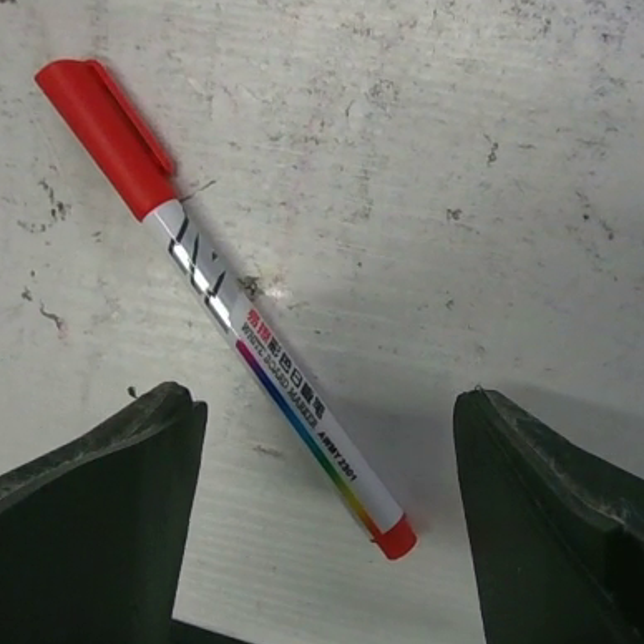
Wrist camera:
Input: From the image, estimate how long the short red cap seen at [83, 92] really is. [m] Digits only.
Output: 0.04
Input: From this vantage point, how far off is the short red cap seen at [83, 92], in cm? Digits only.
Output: 17
